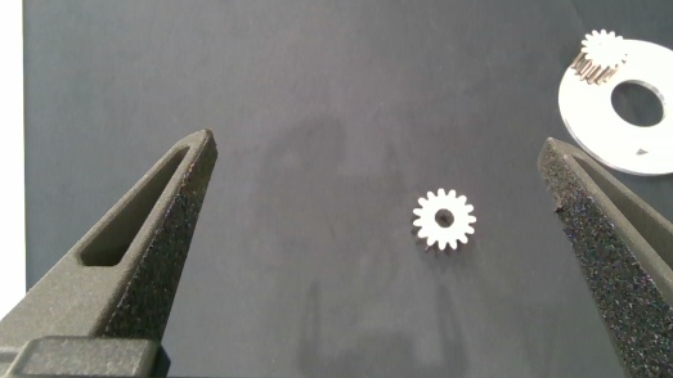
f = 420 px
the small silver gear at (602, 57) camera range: 39 cm.
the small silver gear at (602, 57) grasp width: 4 cm.
